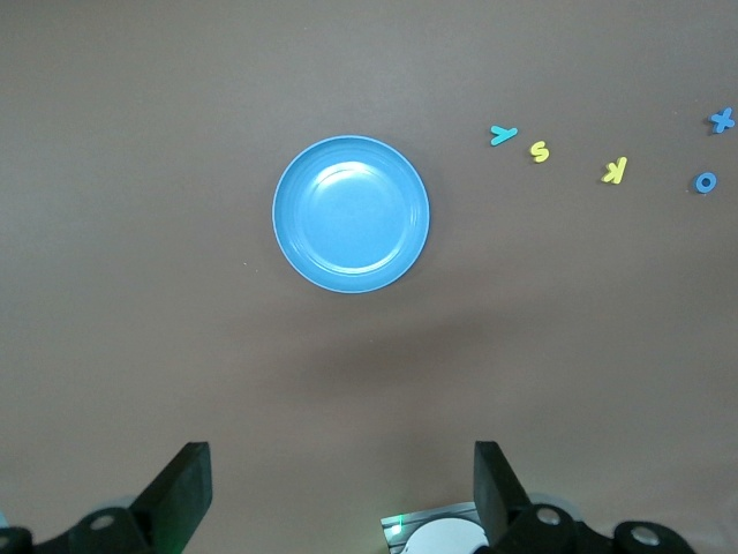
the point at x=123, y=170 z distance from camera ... 57.6 centimetres
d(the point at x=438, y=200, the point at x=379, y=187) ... 7.8 centimetres
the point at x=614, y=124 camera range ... 55.7 centimetres
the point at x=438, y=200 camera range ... 58.1 centimetres
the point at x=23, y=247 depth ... 60.0 centimetres
